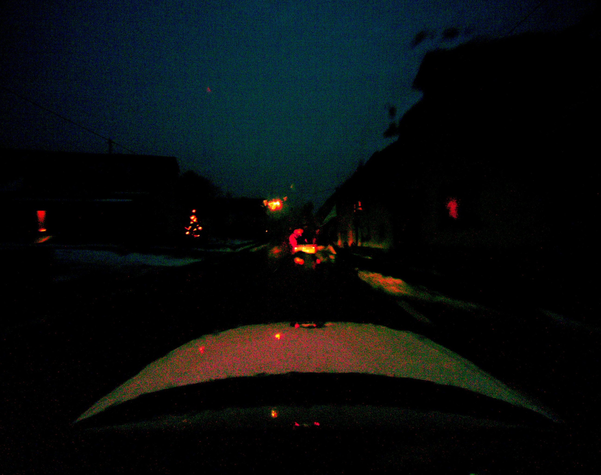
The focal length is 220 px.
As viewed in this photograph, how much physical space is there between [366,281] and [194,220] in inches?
923

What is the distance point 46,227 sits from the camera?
63.3 feet

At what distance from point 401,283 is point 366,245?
12666mm

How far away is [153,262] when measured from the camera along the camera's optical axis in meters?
12.3

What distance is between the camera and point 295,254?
15.7 metres

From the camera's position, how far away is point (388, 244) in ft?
47.8

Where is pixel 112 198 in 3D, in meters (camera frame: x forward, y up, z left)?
(20.28, 3.32, 17.32)

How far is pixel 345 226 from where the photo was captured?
2531 centimetres

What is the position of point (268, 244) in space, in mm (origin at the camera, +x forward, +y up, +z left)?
(34034, -1211, 5524)

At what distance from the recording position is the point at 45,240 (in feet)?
60.8

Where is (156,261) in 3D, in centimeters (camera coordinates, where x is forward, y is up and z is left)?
(1255, -140, 828)

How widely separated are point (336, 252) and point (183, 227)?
71.9ft

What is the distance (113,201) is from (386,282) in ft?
72.8

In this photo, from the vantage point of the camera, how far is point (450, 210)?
10.8 metres

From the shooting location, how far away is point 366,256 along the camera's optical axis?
14.5 m

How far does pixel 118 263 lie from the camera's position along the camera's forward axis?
1122 centimetres
